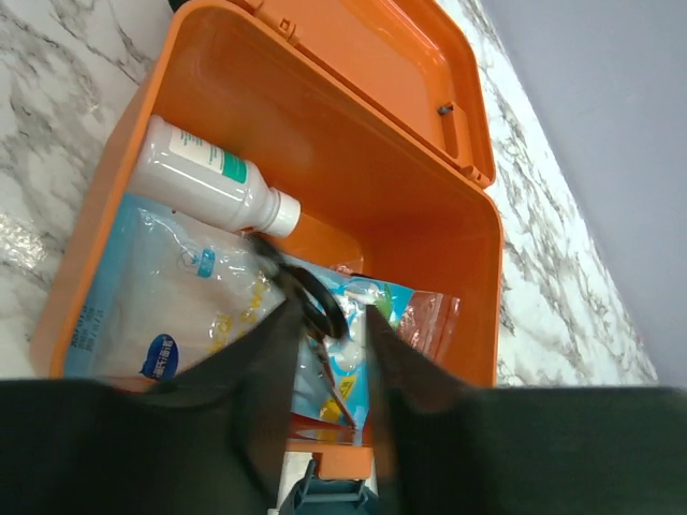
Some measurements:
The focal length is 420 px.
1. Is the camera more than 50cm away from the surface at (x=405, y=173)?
no
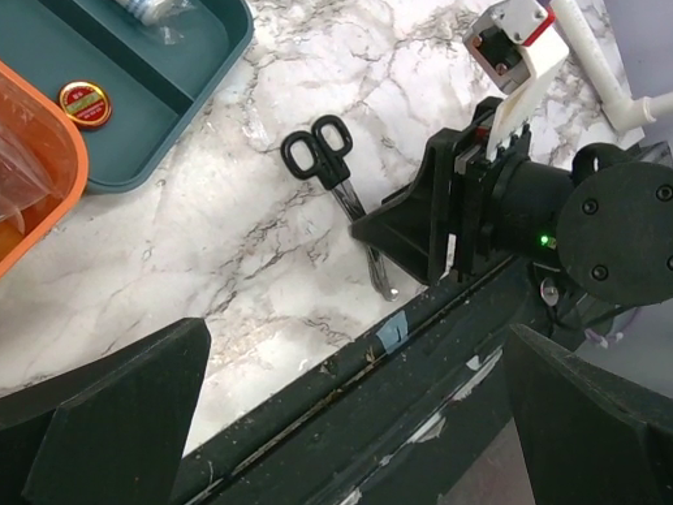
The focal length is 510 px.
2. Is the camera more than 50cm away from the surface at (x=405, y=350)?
no
